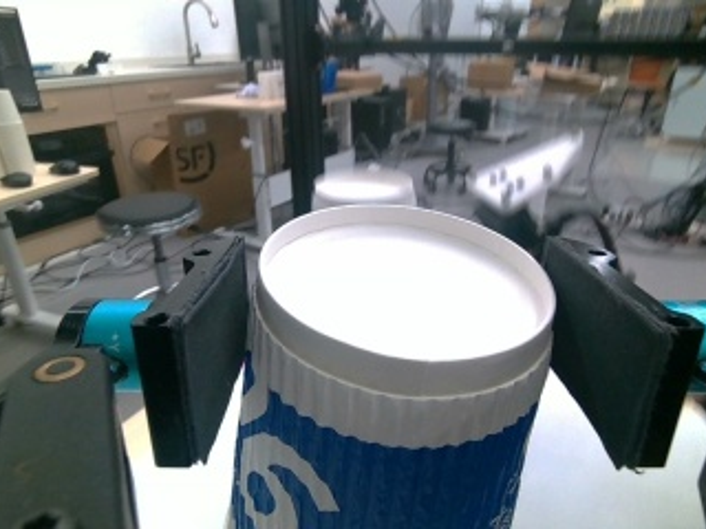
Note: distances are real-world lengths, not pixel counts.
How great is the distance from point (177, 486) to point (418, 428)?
0.441 m

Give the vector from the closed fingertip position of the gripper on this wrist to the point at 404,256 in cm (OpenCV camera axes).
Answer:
(0.2, -0.9, -1.0)

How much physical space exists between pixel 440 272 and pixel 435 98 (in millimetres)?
4324

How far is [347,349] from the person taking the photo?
2.92 inches

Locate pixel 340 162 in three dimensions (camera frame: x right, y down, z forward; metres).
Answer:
(-0.070, -0.596, 2.785)

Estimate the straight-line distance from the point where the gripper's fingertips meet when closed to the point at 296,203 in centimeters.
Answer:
142.8

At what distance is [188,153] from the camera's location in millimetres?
2511

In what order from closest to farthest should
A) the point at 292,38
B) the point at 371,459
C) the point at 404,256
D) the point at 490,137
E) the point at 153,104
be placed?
the point at 371,459 < the point at 404,256 < the point at 292,38 < the point at 153,104 < the point at 490,137

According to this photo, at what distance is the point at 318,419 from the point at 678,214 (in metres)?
3.131

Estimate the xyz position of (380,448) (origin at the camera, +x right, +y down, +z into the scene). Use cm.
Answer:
(0.4, 2.9, 7.6)

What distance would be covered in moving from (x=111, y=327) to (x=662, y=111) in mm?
5330

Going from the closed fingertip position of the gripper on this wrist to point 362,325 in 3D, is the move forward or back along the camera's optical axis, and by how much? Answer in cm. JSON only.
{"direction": "back", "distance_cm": 3.2}

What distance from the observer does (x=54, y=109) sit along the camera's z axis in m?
2.322

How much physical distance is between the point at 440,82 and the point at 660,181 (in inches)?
73.42

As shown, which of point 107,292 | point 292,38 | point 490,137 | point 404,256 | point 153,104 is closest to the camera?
point 404,256

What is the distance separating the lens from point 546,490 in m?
0.430

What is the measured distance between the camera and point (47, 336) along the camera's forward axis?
71.02 inches

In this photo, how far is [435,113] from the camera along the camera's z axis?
4068 millimetres

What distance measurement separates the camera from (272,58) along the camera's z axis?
107.36 inches

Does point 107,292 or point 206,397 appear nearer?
point 206,397

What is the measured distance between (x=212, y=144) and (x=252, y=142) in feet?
1.602

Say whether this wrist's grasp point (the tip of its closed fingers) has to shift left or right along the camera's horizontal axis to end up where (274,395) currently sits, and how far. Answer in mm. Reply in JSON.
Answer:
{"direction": "left", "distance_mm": 23}

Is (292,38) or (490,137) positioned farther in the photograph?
(490,137)

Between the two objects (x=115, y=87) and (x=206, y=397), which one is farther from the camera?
(x=115, y=87)

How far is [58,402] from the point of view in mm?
60

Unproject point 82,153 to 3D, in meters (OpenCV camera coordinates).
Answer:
(-1.418, -0.586, 2.494)

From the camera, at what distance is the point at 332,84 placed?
2508mm
